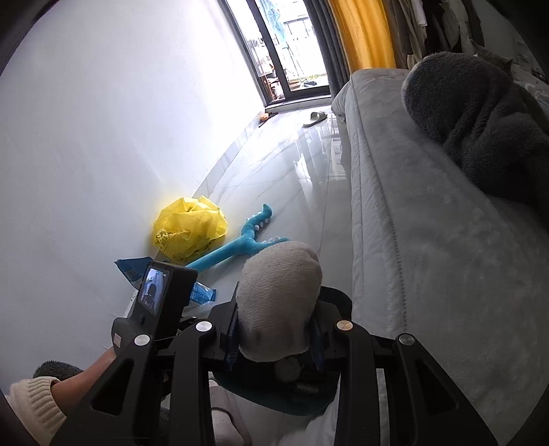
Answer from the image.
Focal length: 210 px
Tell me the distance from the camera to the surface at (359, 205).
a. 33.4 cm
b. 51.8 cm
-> a
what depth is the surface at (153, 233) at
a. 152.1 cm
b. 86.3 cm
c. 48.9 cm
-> b
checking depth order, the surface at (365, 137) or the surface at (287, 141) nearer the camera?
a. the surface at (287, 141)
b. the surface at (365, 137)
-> b
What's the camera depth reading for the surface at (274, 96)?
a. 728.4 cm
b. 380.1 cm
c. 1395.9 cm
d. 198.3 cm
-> d
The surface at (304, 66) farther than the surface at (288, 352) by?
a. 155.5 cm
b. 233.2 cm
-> a
